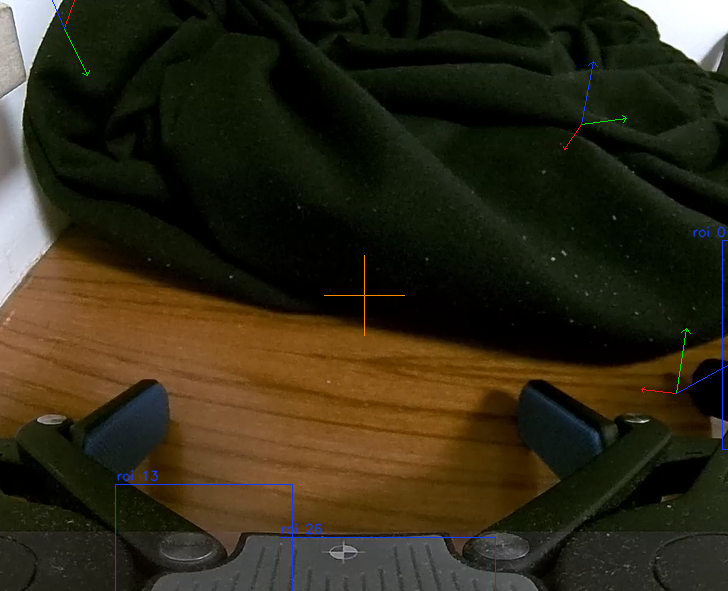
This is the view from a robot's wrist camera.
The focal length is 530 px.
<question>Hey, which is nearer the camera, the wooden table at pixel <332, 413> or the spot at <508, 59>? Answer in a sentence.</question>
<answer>The wooden table at pixel <332, 413> is closer to the camera.</answer>
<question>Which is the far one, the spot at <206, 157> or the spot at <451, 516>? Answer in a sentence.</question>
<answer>The spot at <206, 157> is further.</answer>
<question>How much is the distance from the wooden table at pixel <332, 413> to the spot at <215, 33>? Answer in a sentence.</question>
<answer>They're about 15.3 cm apart.</answer>
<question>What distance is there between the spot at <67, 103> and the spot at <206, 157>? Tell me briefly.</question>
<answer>Around 7.4 cm, point to point.</answer>
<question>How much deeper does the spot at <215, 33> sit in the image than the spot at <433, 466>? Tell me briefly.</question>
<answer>Close to 4.2 cm.</answer>
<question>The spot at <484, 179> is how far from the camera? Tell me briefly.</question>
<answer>Roughly 17.4 cm from the viewpoint.</answer>
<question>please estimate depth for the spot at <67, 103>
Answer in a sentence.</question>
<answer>The spot at <67, 103> sits about 18.0 cm away.</answer>
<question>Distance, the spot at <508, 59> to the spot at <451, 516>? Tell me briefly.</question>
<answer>Approximately 17.7 cm.</answer>
